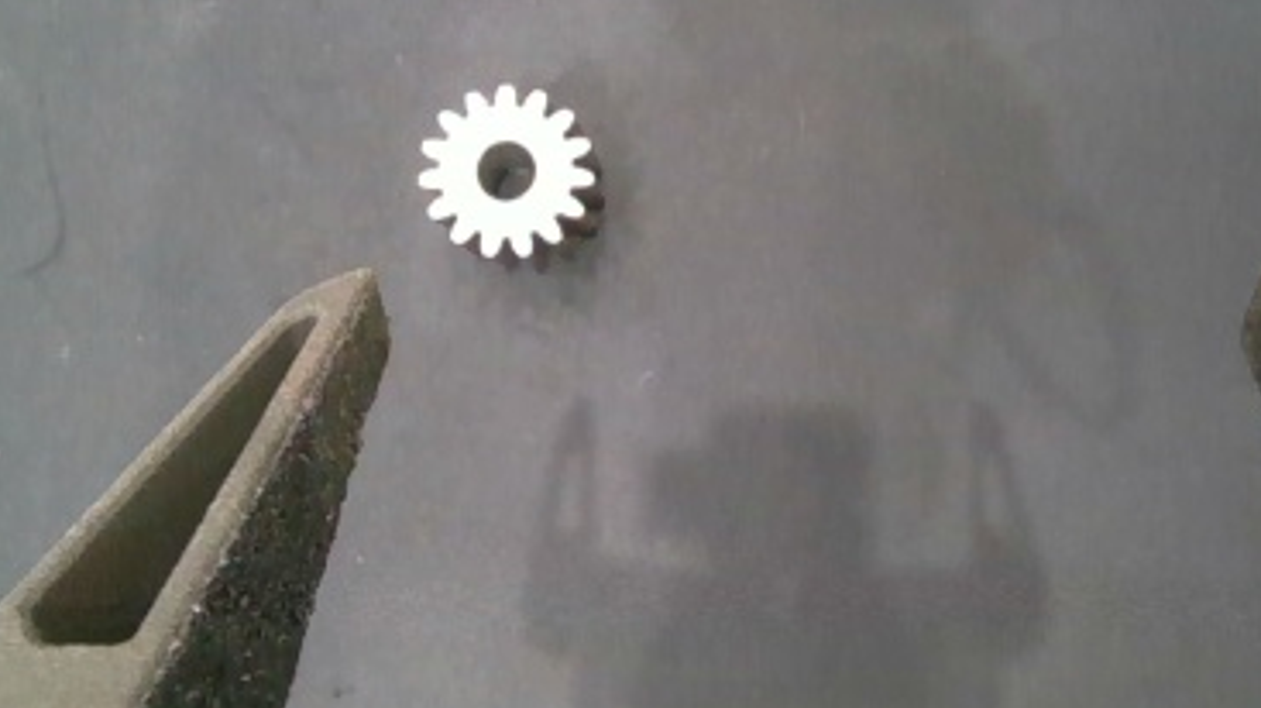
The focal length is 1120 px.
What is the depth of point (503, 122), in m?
0.268
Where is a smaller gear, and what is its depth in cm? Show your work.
Position in the image: (510, 177)
Edges: (424, 171), (592, 171)
Size in pixels = 592 − 424 = 168 px
Physical size ≈ 4.1 cm
Distance from the camera = focal length × physical size / size in pixels = 1120 × 4.1 / 168 = 27.3 cm
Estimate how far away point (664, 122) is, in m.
0.294
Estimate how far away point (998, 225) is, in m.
0.292
